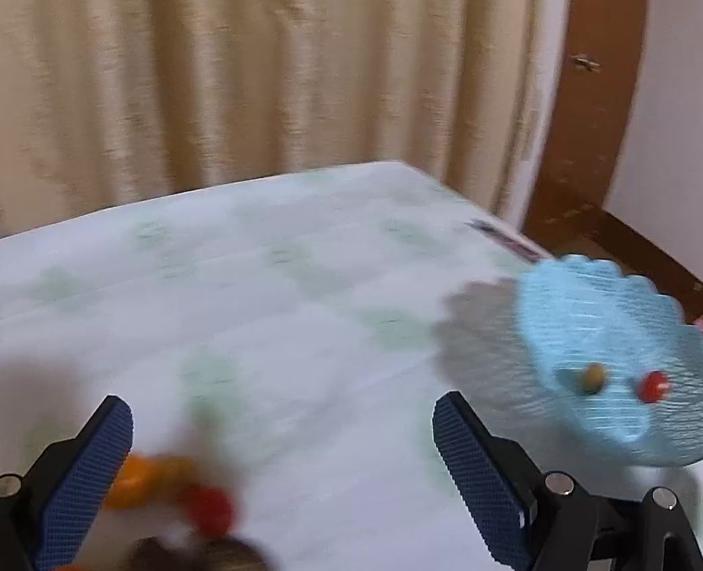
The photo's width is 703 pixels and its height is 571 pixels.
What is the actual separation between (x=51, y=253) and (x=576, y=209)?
2.21m

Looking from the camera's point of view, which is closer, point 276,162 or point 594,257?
point 276,162

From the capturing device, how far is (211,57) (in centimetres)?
50.4

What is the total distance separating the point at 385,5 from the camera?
0.66 meters

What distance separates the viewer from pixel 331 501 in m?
0.21

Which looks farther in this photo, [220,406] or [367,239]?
[367,239]

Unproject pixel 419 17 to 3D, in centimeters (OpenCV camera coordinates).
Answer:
(16.1, -54.0, 71.6)

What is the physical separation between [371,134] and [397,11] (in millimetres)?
266

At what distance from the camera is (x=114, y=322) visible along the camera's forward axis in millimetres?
297

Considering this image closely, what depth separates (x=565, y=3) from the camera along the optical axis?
3.510ft

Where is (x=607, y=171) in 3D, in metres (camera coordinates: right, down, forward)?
(1.478, -0.622, 1.978)

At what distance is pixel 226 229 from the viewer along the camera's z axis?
0.42 meters

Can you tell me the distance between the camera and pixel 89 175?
529mm

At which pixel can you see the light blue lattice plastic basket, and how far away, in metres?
(619, 358), 0.326 metres

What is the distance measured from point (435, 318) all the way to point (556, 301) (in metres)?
0.11

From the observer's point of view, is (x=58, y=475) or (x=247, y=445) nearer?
(x=58, y=475)

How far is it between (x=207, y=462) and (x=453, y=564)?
6.13 inches

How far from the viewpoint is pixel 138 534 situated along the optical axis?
17.6 centimetres
